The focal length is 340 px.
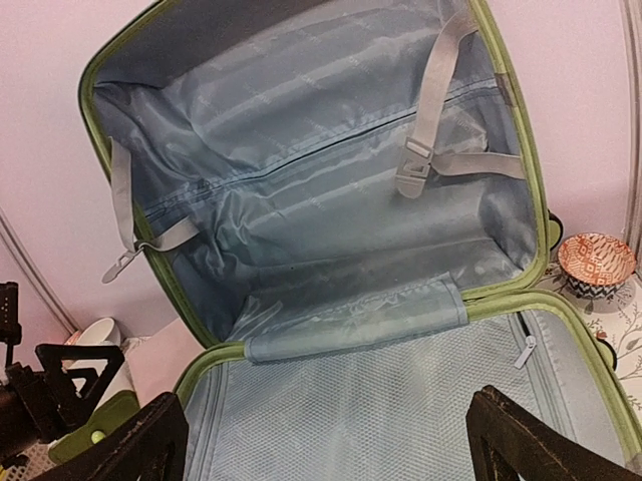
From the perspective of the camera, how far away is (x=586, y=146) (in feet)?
1.183

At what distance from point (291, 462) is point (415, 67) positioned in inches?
16.56

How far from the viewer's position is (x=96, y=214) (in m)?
0.517

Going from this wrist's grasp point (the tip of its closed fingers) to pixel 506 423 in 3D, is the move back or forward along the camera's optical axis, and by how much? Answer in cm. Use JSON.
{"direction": "back", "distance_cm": 2.1}

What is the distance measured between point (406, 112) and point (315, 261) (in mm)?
222

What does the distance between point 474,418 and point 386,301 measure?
287mm

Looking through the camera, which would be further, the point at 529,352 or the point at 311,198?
the point at 311,198

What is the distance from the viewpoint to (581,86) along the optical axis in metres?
0.323

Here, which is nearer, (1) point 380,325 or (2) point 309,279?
(1) point 380,325

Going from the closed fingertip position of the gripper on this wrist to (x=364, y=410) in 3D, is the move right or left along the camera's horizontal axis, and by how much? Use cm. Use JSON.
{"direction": "right", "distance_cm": 3.7}

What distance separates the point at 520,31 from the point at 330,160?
28.8 centimetres

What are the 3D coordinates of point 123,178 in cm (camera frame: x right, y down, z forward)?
(-21.7, -6.5, 32.5)

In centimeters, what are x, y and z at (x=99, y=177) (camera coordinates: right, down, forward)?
(-37.0, -10.1, 47.7)

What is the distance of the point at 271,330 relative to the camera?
0.402 metres

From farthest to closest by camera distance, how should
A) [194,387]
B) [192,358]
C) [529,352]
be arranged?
[192,358] → [194,387] → [529,352]

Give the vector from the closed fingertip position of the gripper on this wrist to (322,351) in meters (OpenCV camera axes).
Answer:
(-0.002, 0.065, 0.249)

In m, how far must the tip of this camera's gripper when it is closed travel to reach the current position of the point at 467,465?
0.211

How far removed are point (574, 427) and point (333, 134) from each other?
380mm

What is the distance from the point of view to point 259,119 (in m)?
0.382

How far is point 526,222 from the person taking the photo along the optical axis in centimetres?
31.2

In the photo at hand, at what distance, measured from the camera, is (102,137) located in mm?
321

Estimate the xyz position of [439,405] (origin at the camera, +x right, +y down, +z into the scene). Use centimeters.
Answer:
(10.3, 14.6, 26.3)

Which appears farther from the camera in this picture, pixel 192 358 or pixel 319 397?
pixel 192 358

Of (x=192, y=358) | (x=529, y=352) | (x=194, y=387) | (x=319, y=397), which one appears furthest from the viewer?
(x=192, y=358)

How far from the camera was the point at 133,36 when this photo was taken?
0.930 feet

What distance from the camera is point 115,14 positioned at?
0.329 metres

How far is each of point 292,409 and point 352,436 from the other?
0.223ft
